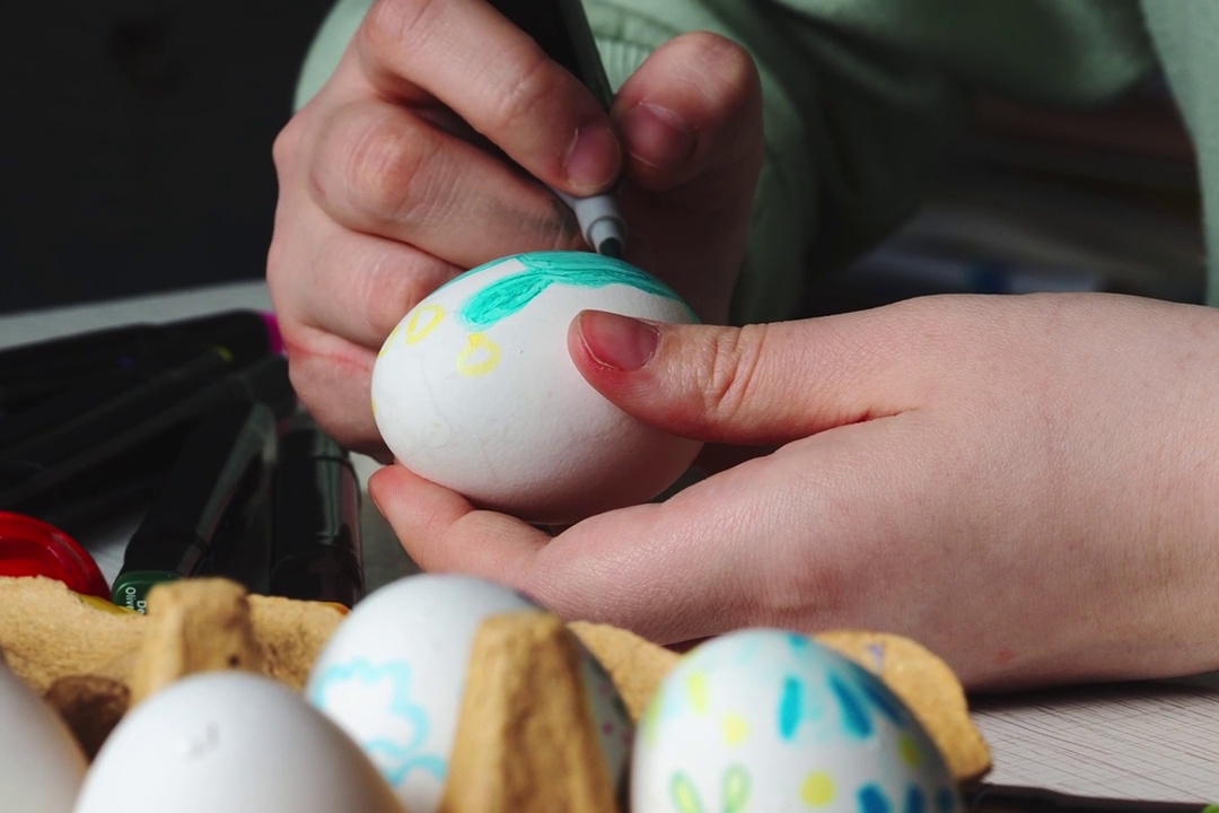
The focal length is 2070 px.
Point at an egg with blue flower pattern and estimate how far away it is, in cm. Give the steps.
Pixel: (525, 391)
Endpoints: (386, 341), (695, 452)
Apparent size = √((695 - 386)² + (452 - 341)²) = 328 px
Actual size ≈ 5.5 cm
Distance from the camera = focal length · actual size / apparent size = 2070 · 5.5 / 328 = 34.7 cm
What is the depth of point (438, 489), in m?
0.354
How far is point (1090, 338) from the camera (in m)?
0.331
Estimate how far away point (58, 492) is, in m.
0.405
